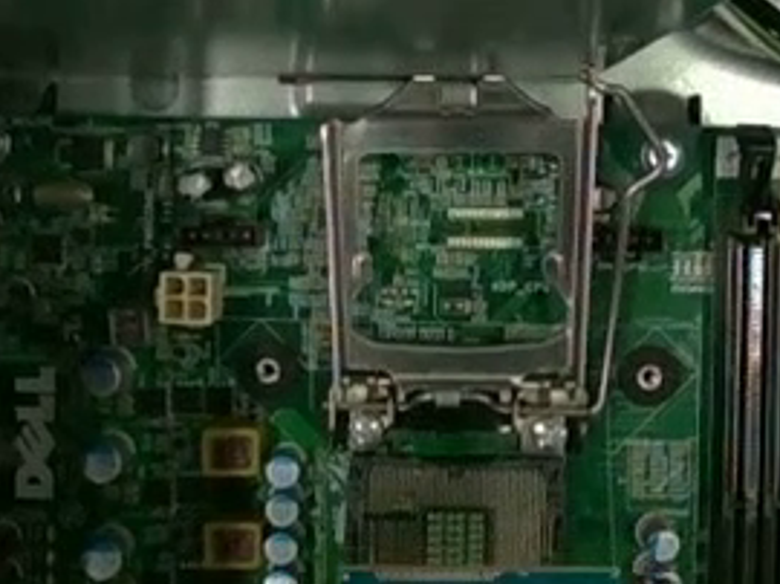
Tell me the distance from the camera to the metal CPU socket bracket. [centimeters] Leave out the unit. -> 22.2
